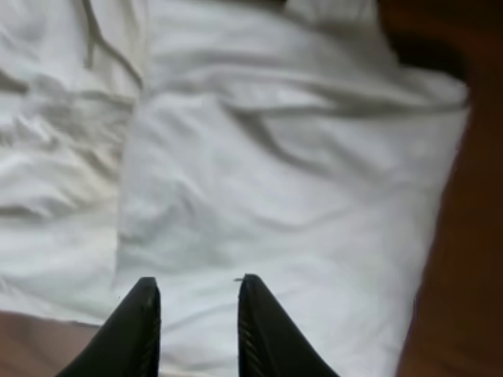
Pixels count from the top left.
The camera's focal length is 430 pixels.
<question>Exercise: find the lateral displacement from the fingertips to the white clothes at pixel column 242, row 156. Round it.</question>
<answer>2 cm to the right</answer>
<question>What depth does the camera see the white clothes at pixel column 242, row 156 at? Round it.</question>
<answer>approximately 21 cm</answer>
